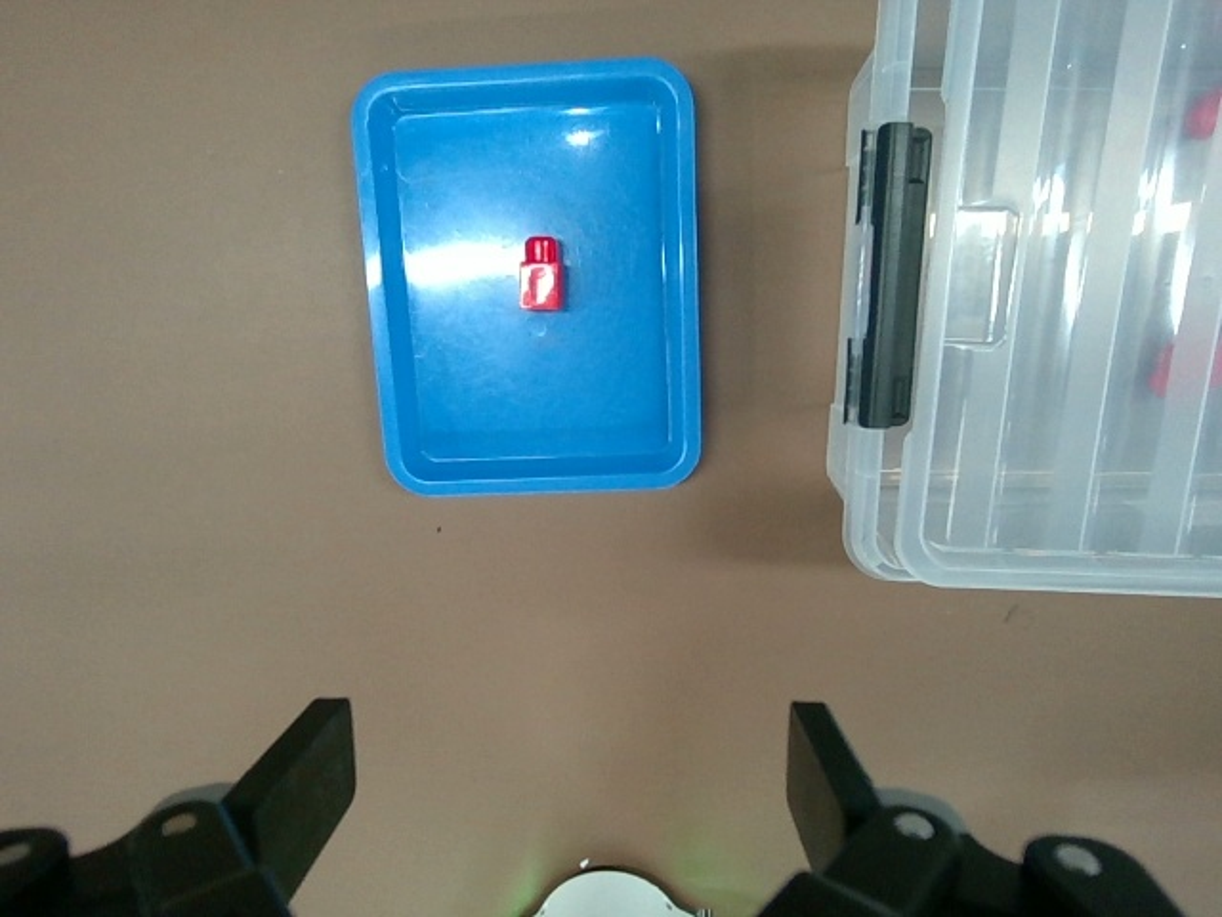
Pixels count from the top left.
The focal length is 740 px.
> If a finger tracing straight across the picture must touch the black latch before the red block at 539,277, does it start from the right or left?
right
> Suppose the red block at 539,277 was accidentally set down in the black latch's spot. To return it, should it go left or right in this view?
left
